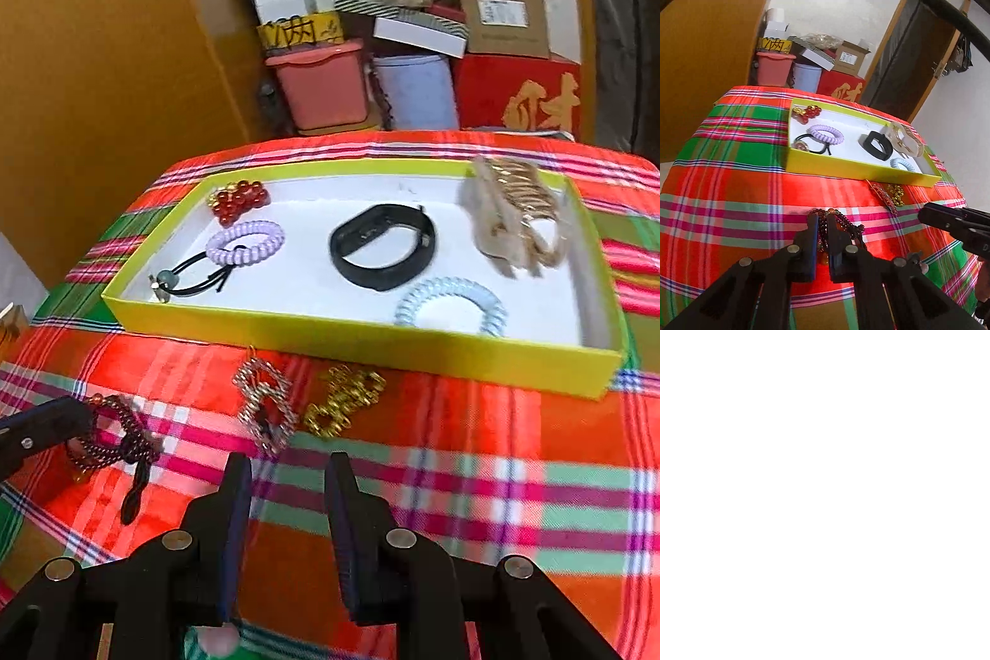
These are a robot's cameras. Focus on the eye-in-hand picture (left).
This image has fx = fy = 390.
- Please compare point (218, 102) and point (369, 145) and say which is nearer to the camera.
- Point (369, 145).
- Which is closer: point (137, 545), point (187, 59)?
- Point (137, 545).
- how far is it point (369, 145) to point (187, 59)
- Approx. 460 millimeters.
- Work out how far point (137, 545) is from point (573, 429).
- Approx. 199 millimeters.
